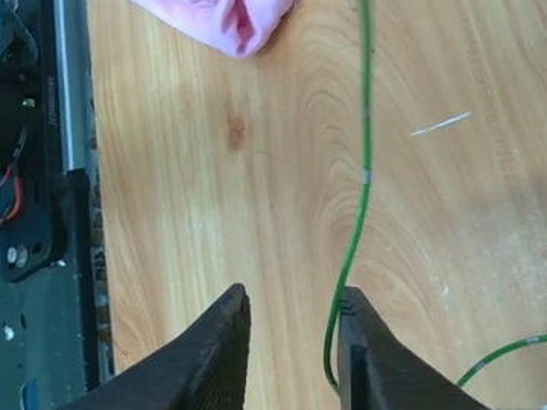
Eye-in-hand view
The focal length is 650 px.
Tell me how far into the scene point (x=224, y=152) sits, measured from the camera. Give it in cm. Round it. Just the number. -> 29
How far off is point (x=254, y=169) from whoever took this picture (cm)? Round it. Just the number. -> 28
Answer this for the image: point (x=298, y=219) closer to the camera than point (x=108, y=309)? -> Yes
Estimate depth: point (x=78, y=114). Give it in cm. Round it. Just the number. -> 40
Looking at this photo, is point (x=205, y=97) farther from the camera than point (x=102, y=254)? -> No
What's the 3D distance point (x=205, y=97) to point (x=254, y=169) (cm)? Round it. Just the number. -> 5
